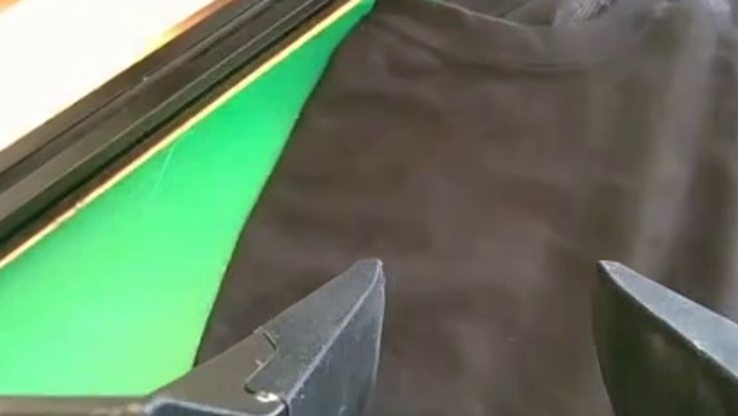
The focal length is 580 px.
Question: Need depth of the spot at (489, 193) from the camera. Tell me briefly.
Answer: Relative to the camera, the spot at (489, 193) sits at a depth of 22.2 cm.

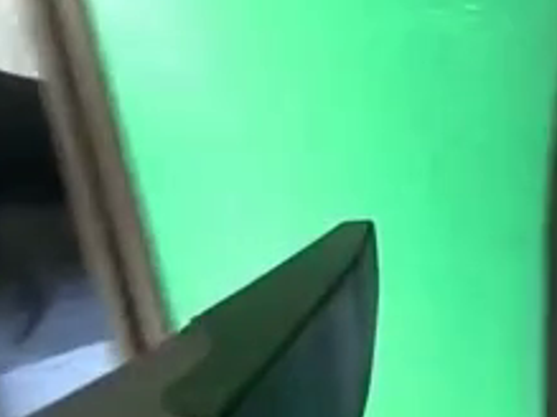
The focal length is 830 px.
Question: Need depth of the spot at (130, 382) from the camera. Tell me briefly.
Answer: Relative to the camera, the spot at (130, 382) sits at a depth of 6.9 cm.

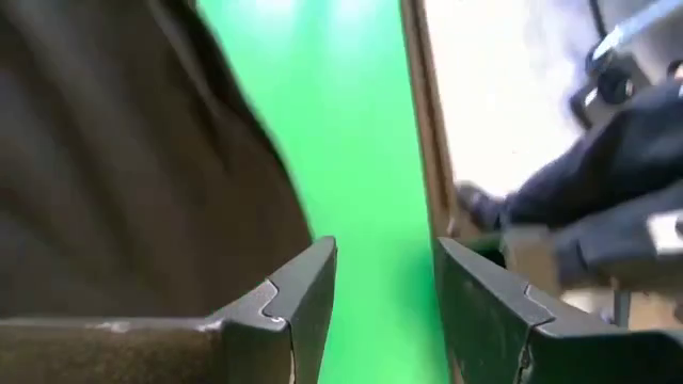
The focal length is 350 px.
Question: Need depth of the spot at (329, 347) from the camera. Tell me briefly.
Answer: Relative to the camera, the spot at (329, 347) sits at a depth of 16.3 cm.

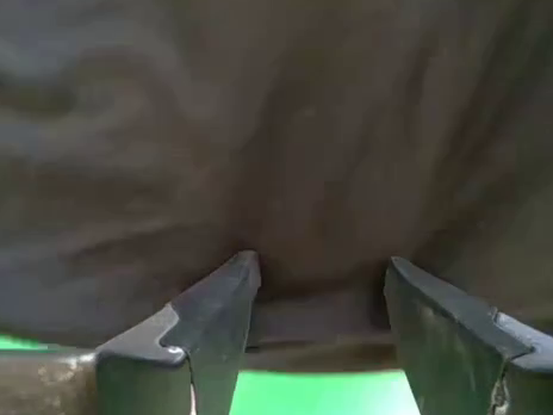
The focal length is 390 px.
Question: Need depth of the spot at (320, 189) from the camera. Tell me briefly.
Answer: Relative to the camera, the spot at (320, 189) sits at a depth of 10.6 cm.

